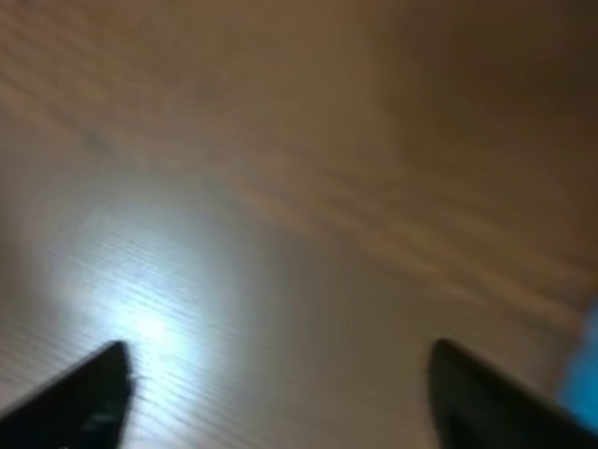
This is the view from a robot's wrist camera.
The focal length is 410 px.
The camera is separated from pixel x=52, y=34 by 26 centimetres.
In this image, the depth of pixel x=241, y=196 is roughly 27 centimetres.
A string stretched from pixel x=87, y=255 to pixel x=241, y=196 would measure 12 centimetres.
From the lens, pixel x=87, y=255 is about 28 centimetres away.
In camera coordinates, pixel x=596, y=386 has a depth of 26 centimetres.
